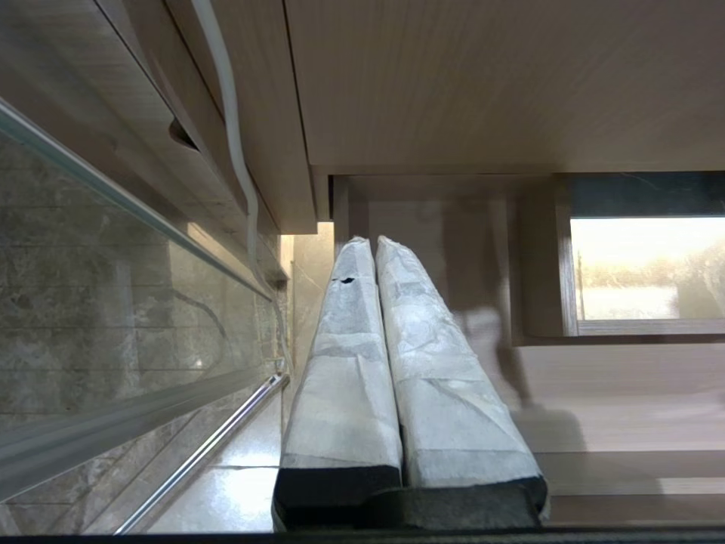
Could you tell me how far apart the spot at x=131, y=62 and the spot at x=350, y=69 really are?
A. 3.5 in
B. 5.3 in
B
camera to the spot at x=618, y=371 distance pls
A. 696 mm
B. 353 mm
A
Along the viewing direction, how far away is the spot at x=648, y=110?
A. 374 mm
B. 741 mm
A
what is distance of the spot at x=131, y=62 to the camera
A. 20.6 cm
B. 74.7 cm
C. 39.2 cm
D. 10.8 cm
A
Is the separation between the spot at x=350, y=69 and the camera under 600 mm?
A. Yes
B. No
A
